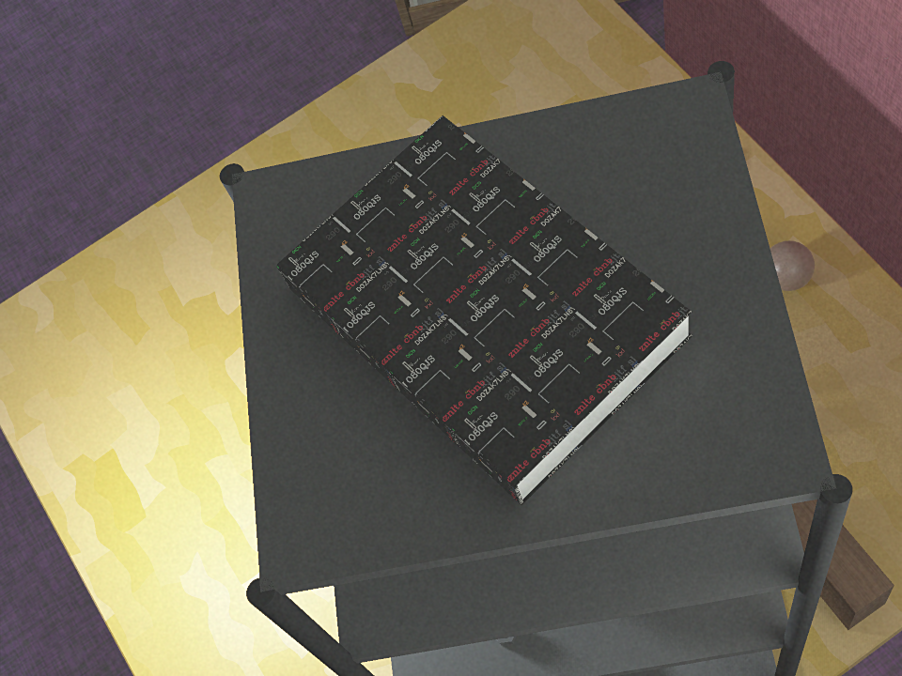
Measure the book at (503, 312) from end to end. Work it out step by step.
True size ≈ 22.4 cm
Edges: (366, 184), (612, 414)
Size in pixels = √((612 - 366)² + (414 - 184)²) = 337 px
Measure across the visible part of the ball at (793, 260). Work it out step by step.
True size ≈ 5.4 cm
Edges: (788, 241), (801, 288)
Size in pixels = √((801 - 788)² + (288 - 241)²) = 49 px
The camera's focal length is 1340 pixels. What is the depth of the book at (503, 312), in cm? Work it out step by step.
Depth = focal length · true size / size in pixels = 1340 · 22.4 / 337 = 89.1 cm
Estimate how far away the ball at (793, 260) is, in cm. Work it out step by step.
Depth = focal length · true size / size in pixels = 1340 · 5.4 / 49 = 147.7 cm
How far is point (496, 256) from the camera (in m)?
0.845
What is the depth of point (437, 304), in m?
0.837
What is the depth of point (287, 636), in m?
1.445
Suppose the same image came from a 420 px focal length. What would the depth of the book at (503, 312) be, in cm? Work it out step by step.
Depth = focal length · true size / size in pixels = 420 · 22.4 / 337 = 27.9 cm
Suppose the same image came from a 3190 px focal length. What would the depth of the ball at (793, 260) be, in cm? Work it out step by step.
Depth = focal length · true size / size in pixels = 3190 · 5.4 / 49 = 351.6 cm
